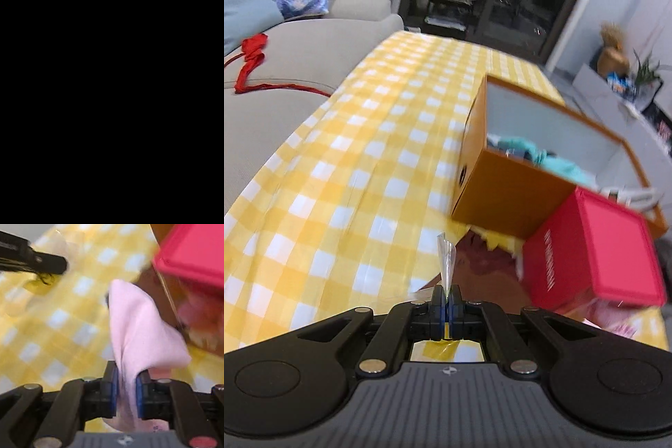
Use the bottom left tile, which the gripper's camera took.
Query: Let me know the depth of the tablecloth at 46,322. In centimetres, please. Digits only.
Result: 36.1
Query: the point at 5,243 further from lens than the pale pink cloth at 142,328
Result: yes
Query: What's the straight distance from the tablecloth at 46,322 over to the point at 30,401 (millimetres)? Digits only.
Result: 290
